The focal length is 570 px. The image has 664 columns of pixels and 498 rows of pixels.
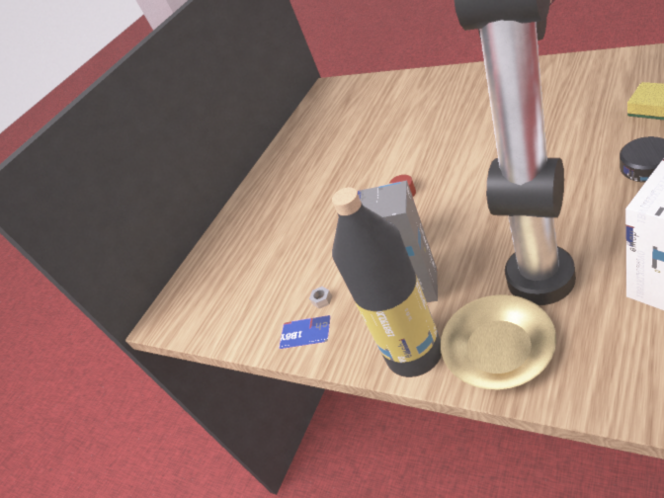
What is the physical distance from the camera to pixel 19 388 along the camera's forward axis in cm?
225.0

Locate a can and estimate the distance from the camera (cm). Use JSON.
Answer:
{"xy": [642, 157], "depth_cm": 90.2}

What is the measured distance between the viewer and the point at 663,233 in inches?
25.71

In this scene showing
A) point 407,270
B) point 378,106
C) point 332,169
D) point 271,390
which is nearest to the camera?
point 407,270

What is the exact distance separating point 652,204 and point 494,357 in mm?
285

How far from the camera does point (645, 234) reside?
2.210ft

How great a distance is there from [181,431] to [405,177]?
1.190 meters

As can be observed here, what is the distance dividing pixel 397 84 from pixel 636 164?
0.678m

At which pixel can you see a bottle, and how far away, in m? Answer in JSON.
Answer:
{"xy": [384, 287], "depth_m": 0.684}

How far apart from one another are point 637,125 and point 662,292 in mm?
422

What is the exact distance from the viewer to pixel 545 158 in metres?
0.685

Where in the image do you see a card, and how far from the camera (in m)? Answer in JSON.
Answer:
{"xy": [304, 332], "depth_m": 0.946}

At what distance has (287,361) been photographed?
918 mm

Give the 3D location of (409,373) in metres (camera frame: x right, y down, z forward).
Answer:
(0.111, 0.177, 0.805)

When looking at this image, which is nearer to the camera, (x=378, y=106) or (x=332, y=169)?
(x=332, y=169)

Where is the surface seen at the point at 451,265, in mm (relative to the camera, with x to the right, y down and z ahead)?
(198, 27, 936)

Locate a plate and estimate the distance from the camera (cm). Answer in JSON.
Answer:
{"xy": [498, 342], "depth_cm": 79.6}

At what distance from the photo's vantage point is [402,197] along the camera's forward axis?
793 millimetres

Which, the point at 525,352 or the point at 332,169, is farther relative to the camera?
the point at 332,169

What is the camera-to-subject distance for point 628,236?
696 millimetres

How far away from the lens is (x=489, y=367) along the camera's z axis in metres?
0.774
